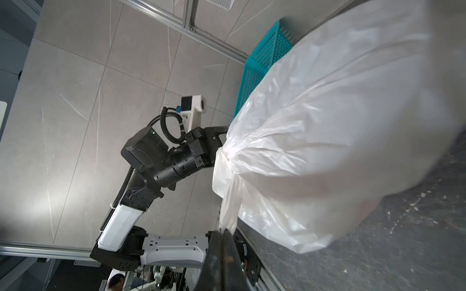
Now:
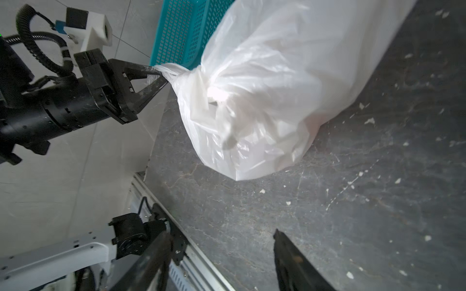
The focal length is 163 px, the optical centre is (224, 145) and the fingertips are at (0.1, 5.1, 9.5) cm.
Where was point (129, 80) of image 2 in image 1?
[217, 138]
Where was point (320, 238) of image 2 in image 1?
[388, 264]
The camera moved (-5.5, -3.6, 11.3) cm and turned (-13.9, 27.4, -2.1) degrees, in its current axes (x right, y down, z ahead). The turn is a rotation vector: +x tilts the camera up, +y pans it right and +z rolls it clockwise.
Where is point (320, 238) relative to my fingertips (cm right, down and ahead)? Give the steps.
Match in image 1: (388, 264)
Lens distortion: small
With the camera's turn undone = (388, 264) rotated by (13.9, -27.4, 2.1) degrees = (265, 194)
Shift in x = 265 − 320 = -55 px
Pixels from centre = 265 − 224 = 41 px
Depth = (focal length × move right − pixels from centre × move ahead) / shift = (163 × (-5.5) − 41 × 11.3) / (-55) = (-896.5 − 463.3) / (-55) = -1359.8 / (-55) = 24.7 cm
Right of the camera ≈ 14.6 cm
Down from the camera ≈ 13.1 cm
From the fingertips = (right, down, depth) − fingertips = (14.6, 13.1, 24.7) − (0.1, 5.1, 9.5) = (14.5, 8.0, 15.2) cm
Would the fingertips close on that exact spot? no
